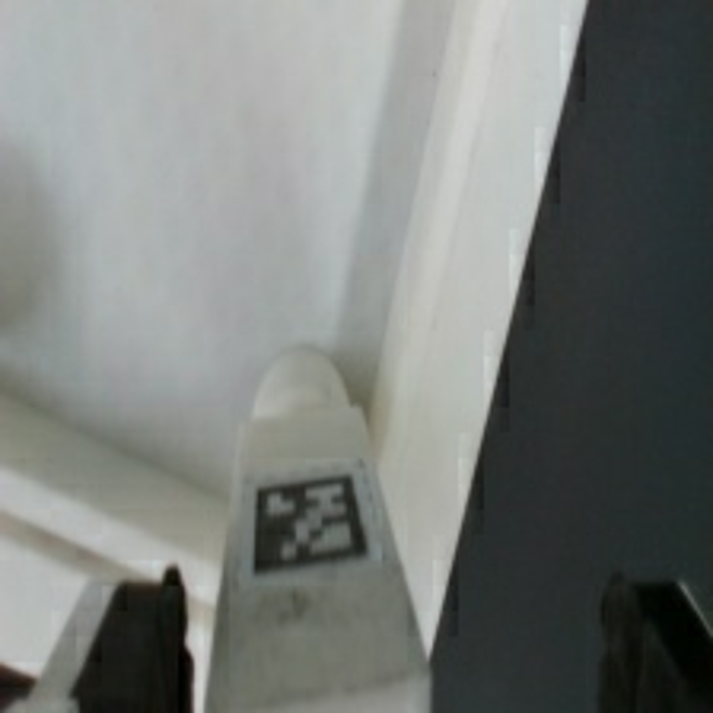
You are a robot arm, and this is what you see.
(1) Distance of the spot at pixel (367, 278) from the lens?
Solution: About 155 millimetres from the camera.
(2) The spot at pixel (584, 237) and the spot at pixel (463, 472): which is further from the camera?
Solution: Looks like the spot at pixel (584, 237).
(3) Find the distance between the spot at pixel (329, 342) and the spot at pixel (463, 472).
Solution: Best guess: 46 millimetres.
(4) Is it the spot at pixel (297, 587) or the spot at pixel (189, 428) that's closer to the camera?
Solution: The spot at pixel (297, 587).
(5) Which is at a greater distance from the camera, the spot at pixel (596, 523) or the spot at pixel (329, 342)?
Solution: The spot at pixel (596, 523) is further.
